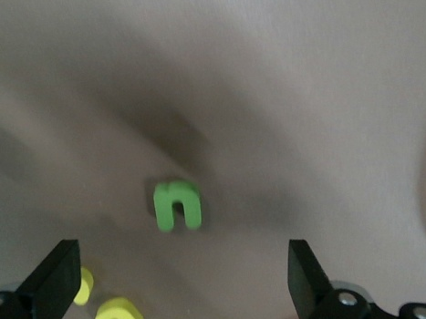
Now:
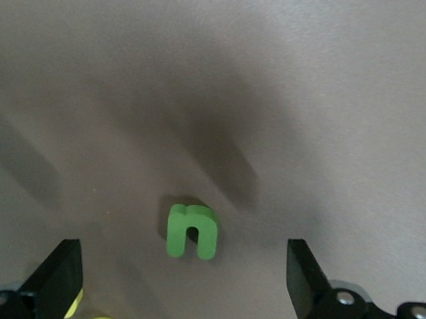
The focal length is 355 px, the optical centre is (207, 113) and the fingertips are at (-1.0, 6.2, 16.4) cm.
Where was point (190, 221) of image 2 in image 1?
[174, 196]
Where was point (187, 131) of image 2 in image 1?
[166, 120]
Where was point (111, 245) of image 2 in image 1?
[108, 230]
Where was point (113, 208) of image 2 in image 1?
[103, 194]
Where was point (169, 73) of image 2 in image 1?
[145, 69]
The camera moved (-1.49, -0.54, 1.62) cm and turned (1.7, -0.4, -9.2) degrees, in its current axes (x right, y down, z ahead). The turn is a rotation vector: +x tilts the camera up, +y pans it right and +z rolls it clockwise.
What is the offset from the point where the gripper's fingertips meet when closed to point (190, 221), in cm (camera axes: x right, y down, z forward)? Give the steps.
Same point in image 1: (174, 196)
Lens distortion: small
Corrected for the turn = (174, 196) rotated by (-1.7, 0.4, 9.2) degrees = (162, 201)
Shift in x = 162 − 190 = -28 px
Pixels from centre = 162 − 207 = -45 px
Depth = (focal length × move right − pixels from centre × move ahead) ÷ shift = (355 × (-1.49) − (-45) × 1.62) ÷ (-28) = (-528.95 − (-72.9)) ÷ (-28) = -456.05 ÷ (-28) = 16.3 cm
Right of the camera = (x − centre x) × depth ÷ focal length = (190 − 207) × 16.3 ÷ 355 = -0.8 cm
Down from the camera = (y − centre y) × depth ÷ focal length = (221 − 113) × 16.3 ÷ 355 = 5.0 cm
From the fingertips = (right, down, depth) − fingertips = (-0.8, 5.0, 16.3) − (-1.0, 6.2, 16.4) = (0.2, -1.2, -0.1) cm
Between the fingers? maybe
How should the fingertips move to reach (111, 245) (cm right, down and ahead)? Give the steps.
Same point in image 1: (108, 230)
Lens distortion: small
Corrected for the turn = (108, 230) rotated by (-1.7, 0.4, 9.2) degrees = (91, 224)
Shift in y = 224 − 245 = -21 px
Pixels from centre = 224 − 113 = 111 px
Depth = (focal length × move down − pixels from centre × move ahead) ÷ shift = (355 × (-0.54) − 111 × 1.62) ÷ (-21) = (-191.7 − 179.82) ÷ (-21) = -371.52 ÷ (-21) = 17.7 cm
Right of the camera = (x − centre x) × depth ÷ focal length = (111 − 207) × 17.7 ÷ 355 = -4.8 cm
Down from the camera = (y − centre y) × depth ÷ focal length = (245 − 113) × 17.7 ÷ 355 = 6.6 cm
From the fingertips = (right, down, depth) − fingertips = (-4.8, 6.6, 17.7) − (-1.0, 6.2, 16.4) = (-3.8, 0.4, 1.3) cm
Between the fingers? maybe
